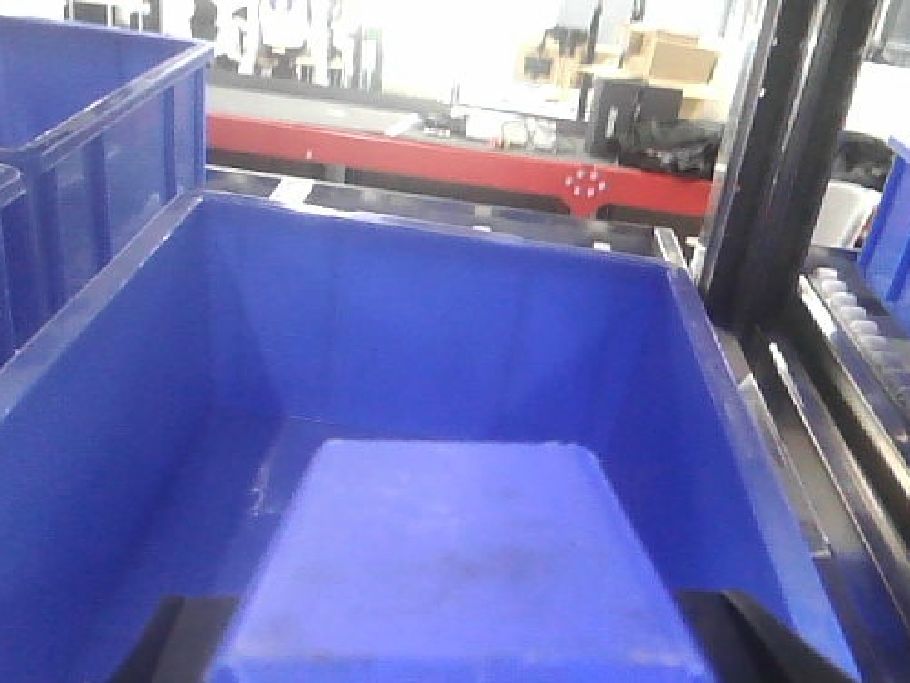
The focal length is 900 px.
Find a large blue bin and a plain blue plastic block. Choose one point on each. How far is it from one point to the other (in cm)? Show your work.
Large blue bin: pixel (92, 108), depth ≈ 76.3 cm
Plain blue plastic block: pixel (457, 649), depth ≈ 7.1 cm
Difference across the image ≈ 40.2 cm
Depth difference = 76.3 − 7.1 = 69.2 cm
Total distance = √(difference across the image² + depth difference²) = √(40.2² + 69.2²) = 80.0 cm
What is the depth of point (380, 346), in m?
0.68
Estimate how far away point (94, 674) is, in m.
0.48
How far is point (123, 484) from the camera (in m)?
0.53
